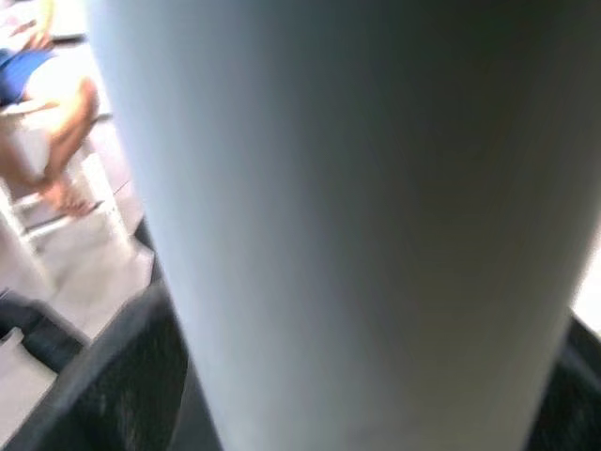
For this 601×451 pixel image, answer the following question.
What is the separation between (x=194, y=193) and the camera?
0.053 metres

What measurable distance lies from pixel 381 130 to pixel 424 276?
0.020 m

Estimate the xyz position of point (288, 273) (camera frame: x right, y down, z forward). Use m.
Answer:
(-0.002, 0.007, 0.052)

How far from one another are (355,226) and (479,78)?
2.2 cm

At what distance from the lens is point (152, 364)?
0.211ft

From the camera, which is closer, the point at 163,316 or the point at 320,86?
the point at 320,86

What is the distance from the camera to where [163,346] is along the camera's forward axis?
0.065m

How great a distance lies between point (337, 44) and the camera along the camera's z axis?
41mm

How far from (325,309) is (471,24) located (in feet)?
0.125

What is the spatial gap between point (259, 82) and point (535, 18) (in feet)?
0.098

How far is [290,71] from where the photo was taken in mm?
43

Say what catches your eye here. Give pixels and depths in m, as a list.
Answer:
- leg (357,216): 0.047 m

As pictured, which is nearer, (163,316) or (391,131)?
(391,131)

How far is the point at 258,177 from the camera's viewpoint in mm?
48

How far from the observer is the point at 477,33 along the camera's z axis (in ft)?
0.130

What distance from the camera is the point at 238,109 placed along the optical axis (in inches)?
1.79

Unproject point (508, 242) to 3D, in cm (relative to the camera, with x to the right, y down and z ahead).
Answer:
(2.7, 0.3, 5.0)
